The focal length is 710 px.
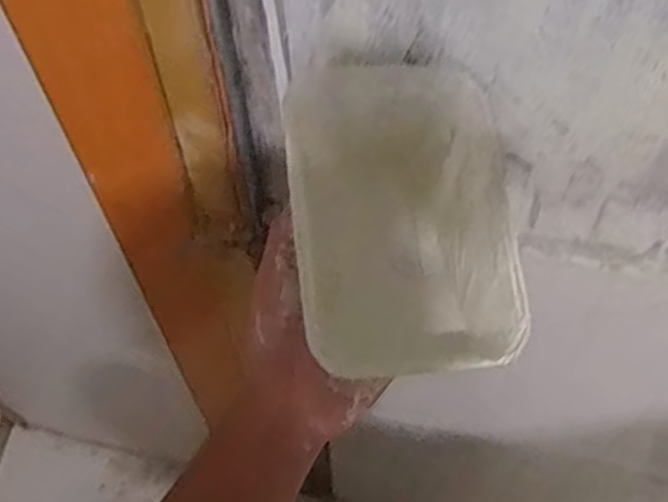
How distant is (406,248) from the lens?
0.446 metres

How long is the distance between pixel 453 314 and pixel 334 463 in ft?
3.557

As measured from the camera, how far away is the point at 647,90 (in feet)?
1.317

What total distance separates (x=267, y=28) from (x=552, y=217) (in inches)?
9.73

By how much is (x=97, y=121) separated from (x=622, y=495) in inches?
34.24

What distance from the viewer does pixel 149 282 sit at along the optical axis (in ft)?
2.290

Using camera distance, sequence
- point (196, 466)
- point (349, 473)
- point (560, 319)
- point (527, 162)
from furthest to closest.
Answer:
point (349, 473)
point (560, 319)
point (527, 162)
point (196, 466)

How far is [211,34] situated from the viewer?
1.448ft

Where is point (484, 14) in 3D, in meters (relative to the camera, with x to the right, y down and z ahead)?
(0.083, -0.130, 0.390)

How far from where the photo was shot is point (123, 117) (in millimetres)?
545

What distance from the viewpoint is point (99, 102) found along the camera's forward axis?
0.539 metres

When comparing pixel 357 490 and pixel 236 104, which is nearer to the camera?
pixel 236 104

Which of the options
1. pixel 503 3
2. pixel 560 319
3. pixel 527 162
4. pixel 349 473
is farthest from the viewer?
pixel 349 473

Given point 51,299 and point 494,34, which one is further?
point 51,299

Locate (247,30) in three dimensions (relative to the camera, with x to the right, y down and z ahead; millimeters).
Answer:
(-56, -142, 458)

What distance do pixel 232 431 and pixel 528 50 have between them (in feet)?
0.931

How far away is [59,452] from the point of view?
1.596 meters

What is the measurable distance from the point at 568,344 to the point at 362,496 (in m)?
0.720

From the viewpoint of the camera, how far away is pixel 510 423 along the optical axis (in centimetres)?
92.5

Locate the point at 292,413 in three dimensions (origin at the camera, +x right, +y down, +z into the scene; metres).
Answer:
(-0.024, 0.094, 0.409)

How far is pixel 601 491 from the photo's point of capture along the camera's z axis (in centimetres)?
104.4

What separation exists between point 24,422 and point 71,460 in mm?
140
